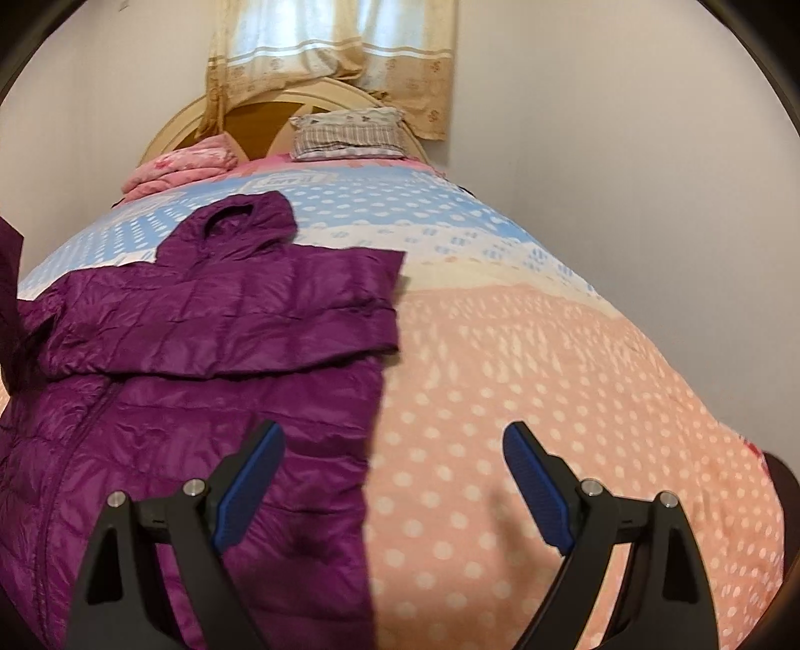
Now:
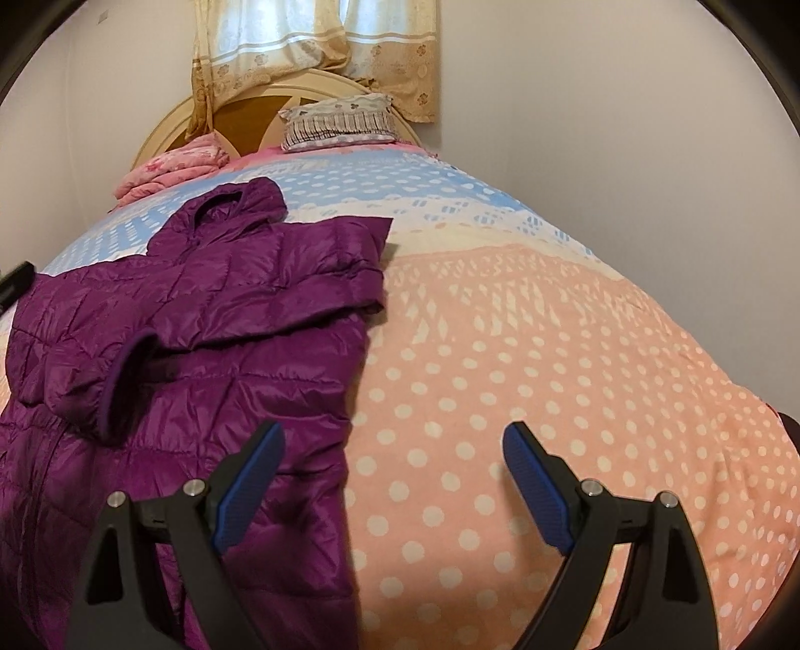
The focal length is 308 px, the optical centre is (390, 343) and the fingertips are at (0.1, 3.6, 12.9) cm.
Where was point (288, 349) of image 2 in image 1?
[309, 389]
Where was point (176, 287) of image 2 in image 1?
[188, 306]
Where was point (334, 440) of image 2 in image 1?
[356, 482]
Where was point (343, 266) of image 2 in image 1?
[359, 303]
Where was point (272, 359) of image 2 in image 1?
[294, 398]
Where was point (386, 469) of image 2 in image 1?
[402, 509]
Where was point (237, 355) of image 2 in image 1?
[257, 389]
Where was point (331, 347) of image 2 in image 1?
[350, 390]
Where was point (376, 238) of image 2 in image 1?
[390, 274]
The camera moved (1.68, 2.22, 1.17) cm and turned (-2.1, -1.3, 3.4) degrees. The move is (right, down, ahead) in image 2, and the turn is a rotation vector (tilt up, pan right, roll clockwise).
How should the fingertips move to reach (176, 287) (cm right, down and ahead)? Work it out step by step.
In image 1: (188, 306)
Lens distortion: too large to triangulate
Depth by eye ≈ 24.9 cm
Right of the camera ≈ -21.4 cm
Down from the camera ≈ -5.6 cm
From the fingertips = (right, down, depth) − fingertips = (-21.4, -5.6, 24.9) − (0.1, 3.6, 12.9) = (-21.5, -9.2, 12.0) cm
Between the fingers? no
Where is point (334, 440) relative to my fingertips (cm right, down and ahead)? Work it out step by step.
In image 1: (356, 482)
Lens distortion: small
Corrected for the turn = (356, 482) rotated by (2.1, 1.3, -3.4) degrees = (371, 470)
Parallax in x = 371 − 334 = 37 px
Pixels from centre = 371 − 390 = -19 px
Depth = (focal length × move right − pixels from centre × move ahead) ÷ parallax = (308 × 1.68 − (-19) × 1.17) ÷ 37 = (517.44 − (-22.23)) ÷ 37 = 539.67 ÷ 37 = 14.6 cm
Right of the camera ≈ -2.8 cm
Down from the camera ≈ 4.8 cm
From the fingertips = (right, down, depth) − fingertips = (-2.8, 4.8, 14.6) − (0.1, 3.6, 12.9) = (-2.9, 1.2, 1.7) cm
Between the fingers? maybe
